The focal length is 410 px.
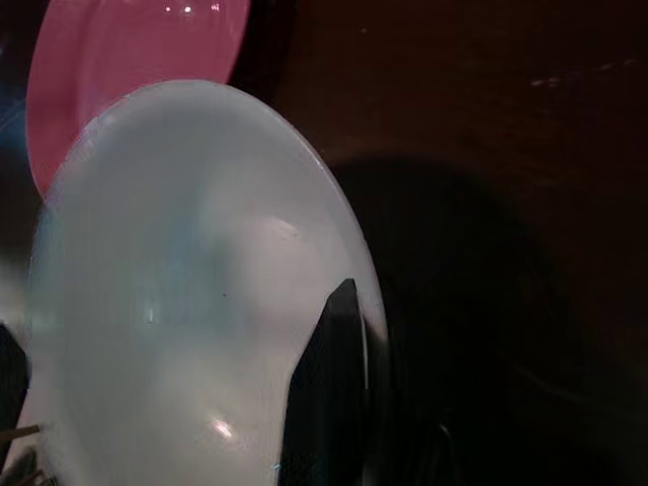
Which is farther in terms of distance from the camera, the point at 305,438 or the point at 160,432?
the point at 160,432

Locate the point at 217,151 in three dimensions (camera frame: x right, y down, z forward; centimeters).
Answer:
(-3.3, -2.7, 12.6)

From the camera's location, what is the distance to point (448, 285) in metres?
0.124

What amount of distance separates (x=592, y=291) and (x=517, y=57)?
0.073 meters

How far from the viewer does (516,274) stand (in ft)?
0.382

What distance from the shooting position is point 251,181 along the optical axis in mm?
131

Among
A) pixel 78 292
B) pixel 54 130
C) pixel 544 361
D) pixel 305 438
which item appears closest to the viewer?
pixel 305 438

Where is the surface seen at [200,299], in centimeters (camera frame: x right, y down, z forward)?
(-4.7, 2.3, 15.7)

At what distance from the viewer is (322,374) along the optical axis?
0.231 ft

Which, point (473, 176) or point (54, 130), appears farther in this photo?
point (54, 130)

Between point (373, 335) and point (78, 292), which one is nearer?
point (373, 335)

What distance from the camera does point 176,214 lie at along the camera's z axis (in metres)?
0.150

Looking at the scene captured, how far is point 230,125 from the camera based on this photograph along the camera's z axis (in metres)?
0.116

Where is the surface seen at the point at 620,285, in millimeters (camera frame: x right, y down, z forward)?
(76, 12, 105)

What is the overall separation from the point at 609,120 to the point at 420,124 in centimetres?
5.3

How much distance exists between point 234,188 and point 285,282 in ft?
0.116

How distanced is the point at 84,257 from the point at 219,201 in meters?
0.057

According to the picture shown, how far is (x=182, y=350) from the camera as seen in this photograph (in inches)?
6.19

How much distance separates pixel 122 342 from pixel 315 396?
11.8 cm

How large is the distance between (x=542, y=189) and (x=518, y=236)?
0.049 feet

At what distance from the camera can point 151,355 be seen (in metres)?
0.158

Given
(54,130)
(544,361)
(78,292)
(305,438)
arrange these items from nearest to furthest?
(305,438) < (544,361) < (78,292) < (54,130)

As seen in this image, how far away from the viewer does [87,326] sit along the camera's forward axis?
0.154m
